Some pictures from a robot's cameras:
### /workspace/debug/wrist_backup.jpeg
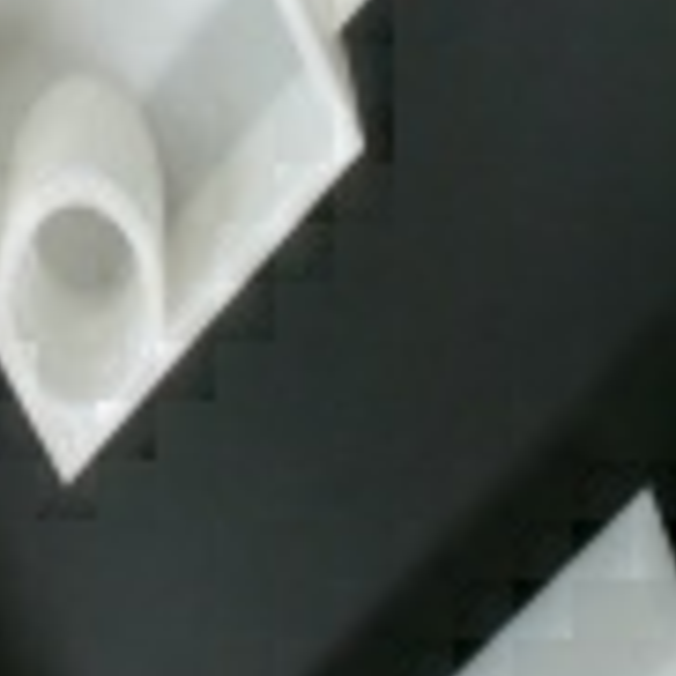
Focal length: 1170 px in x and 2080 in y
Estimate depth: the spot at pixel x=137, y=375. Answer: Depth: 22.5 cm.
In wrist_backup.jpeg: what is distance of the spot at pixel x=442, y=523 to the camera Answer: 28.1 cm or so.
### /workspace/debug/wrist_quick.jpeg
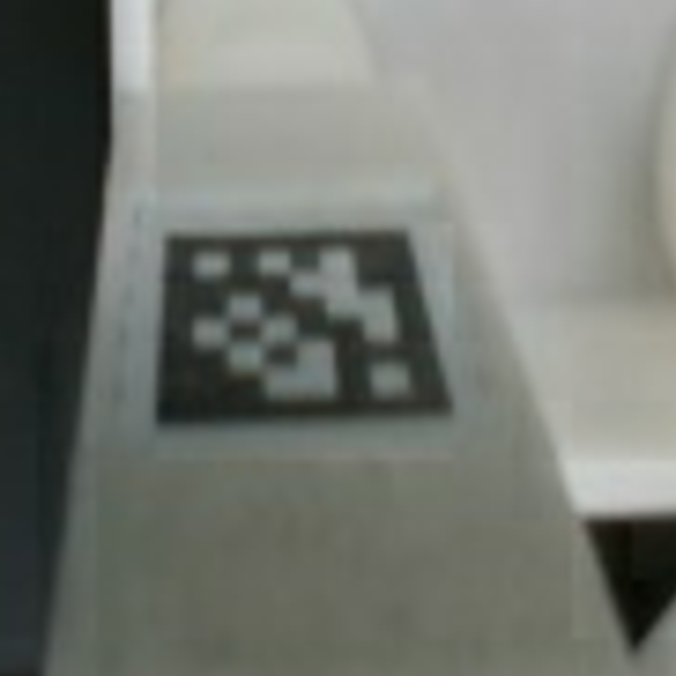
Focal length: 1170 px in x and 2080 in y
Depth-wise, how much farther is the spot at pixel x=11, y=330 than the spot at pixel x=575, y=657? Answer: 8.5 cm farther.
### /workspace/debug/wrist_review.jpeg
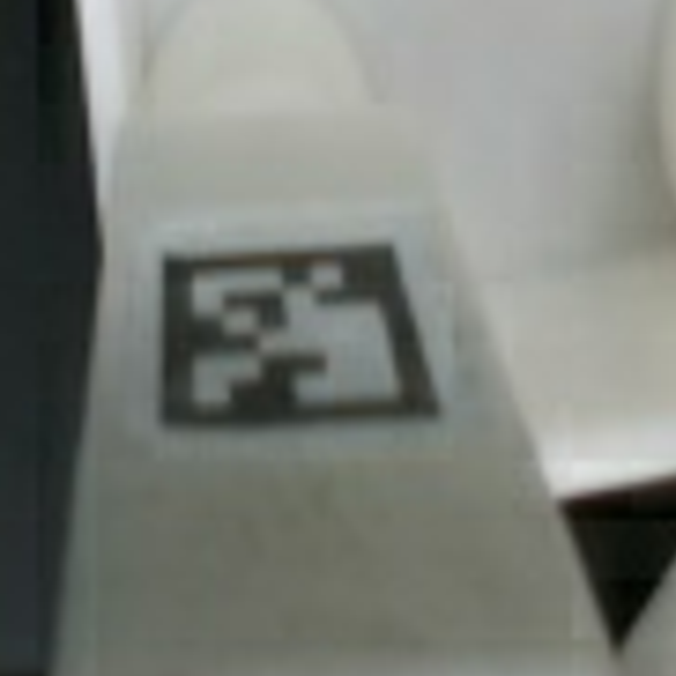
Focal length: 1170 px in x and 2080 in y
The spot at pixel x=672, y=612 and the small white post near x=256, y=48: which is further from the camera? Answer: The spot at pixel x=672, y=612 is further.
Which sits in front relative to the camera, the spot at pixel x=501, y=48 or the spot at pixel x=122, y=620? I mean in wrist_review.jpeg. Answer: That's the spot at pixel x=122, y=620.
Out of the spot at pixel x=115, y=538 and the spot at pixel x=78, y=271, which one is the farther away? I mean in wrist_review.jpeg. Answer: The farther one is the spot at pixel x=78, y=271.
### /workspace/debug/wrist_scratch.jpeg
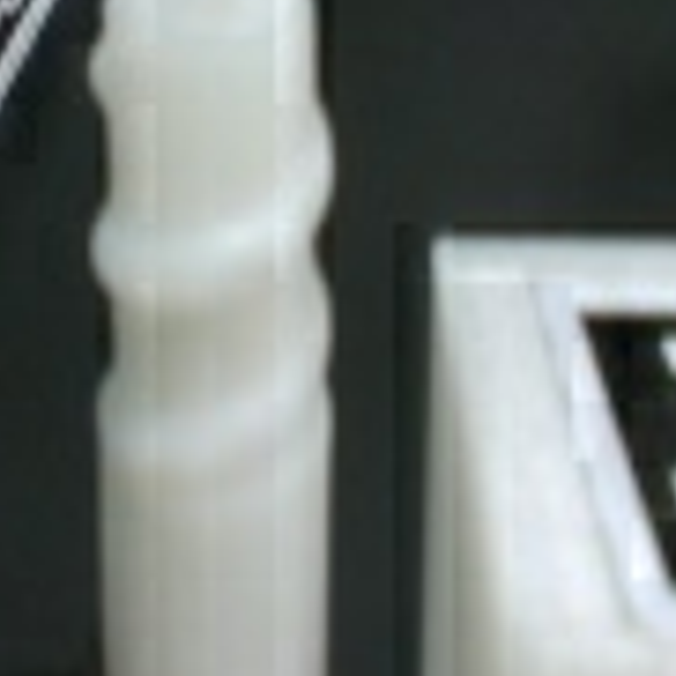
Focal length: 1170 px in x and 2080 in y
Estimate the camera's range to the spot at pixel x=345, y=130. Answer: I'd say 19.3 cm.
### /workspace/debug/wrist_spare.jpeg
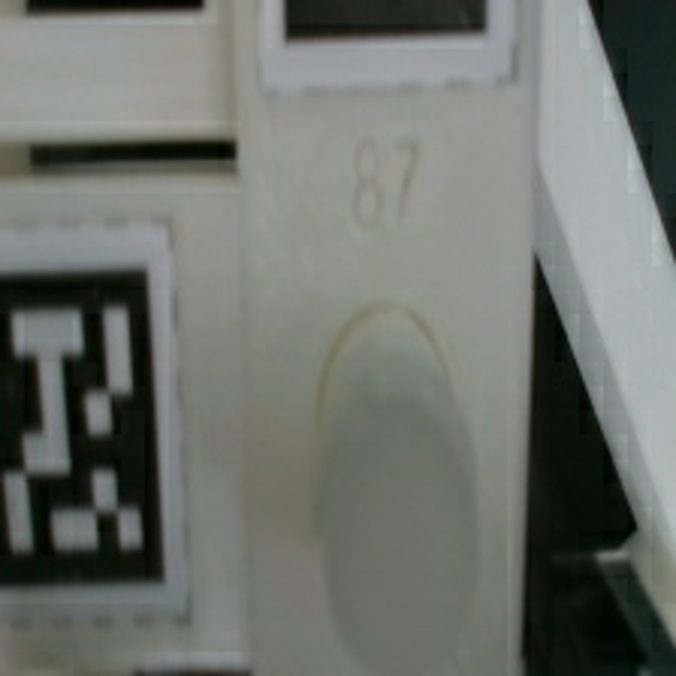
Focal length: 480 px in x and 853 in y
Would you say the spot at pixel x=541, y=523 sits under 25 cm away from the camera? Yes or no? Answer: yes
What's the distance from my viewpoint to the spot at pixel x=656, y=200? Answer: Approximately 14.6 cm.
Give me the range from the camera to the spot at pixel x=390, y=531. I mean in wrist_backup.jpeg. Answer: Approximately 28.0 cm.
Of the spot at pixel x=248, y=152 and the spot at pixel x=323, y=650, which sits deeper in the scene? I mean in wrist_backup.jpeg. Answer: the spot at pixel x=323, y=650
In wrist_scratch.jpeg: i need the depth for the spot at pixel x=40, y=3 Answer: 20.0 cm.
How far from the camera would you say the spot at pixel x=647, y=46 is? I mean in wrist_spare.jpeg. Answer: 14.0 cm from the camera.
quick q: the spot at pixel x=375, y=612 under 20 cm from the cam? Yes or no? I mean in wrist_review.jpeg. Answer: yes
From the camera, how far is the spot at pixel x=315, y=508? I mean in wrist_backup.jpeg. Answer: Estimated at 27.6 cm.
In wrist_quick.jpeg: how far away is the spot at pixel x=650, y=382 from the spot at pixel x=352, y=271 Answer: I'd say 7.1 cm.
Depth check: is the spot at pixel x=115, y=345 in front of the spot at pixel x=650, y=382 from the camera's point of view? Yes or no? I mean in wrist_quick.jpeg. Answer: yes
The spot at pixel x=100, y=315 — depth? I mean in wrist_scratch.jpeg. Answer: Maybe 19.0 cm.
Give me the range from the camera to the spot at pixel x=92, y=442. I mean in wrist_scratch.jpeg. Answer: It's 18.6 cm away.
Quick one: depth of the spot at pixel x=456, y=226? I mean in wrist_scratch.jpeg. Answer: About 18.9 cm from the camera.
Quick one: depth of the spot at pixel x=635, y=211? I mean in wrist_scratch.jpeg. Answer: Roughly 18.7 cm.
